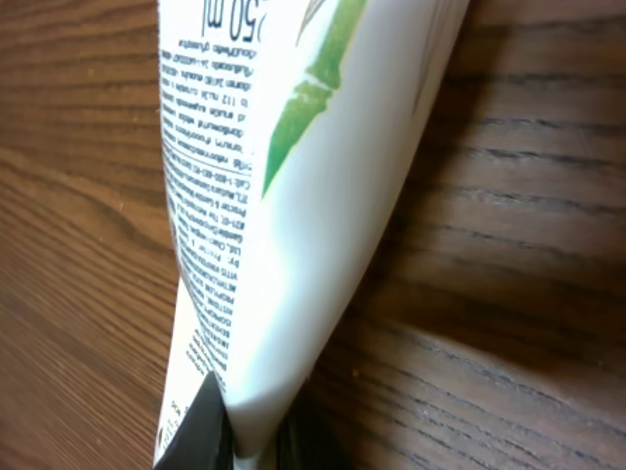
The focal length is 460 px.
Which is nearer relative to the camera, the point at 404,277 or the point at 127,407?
the point at 404,277

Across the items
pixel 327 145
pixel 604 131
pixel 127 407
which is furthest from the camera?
pixel 127 407

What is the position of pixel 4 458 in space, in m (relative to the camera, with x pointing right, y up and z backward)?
(-0.189, -0.137, -0.258)

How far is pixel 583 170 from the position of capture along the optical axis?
0.290 ft

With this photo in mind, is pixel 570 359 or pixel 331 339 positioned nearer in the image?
pixel 570 359

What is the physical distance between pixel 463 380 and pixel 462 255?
0.029 meters

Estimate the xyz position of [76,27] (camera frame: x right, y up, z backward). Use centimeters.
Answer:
(-8.0, 7.0, -14.4)

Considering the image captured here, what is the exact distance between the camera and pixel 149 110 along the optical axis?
0.447 ft

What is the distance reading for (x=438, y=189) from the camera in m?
0.101

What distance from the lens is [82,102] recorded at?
0.494 ft

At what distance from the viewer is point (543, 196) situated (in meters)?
0.092

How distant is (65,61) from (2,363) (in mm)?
176

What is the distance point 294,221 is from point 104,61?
0.370 ft

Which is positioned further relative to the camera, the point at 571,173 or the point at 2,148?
the point at 2,148

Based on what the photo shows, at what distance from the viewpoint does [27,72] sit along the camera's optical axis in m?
0.162

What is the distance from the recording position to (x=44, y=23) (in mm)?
152

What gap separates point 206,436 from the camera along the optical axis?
0.065 m

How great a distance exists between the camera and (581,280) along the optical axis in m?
0.092

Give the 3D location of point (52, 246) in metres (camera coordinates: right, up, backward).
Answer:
(-0.109, -0.005, -0.179)

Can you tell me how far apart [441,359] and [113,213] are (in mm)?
116

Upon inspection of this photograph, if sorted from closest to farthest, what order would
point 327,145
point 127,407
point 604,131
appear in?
point 327,145
point 604,131
point 127,407

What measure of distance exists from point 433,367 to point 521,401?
18 millimetres
